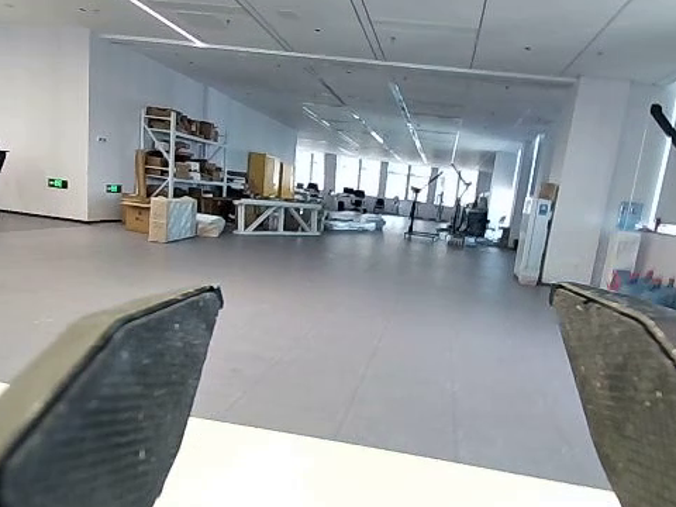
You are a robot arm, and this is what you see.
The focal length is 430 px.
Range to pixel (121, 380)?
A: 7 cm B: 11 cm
A
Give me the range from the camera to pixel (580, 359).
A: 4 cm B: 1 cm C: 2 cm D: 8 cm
D
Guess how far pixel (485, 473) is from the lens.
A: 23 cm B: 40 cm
B
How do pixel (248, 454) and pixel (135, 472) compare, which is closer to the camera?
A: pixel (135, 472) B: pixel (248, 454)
A
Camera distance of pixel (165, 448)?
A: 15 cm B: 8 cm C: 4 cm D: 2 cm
B
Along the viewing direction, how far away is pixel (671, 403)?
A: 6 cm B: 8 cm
A
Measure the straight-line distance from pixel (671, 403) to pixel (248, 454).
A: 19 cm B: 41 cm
B
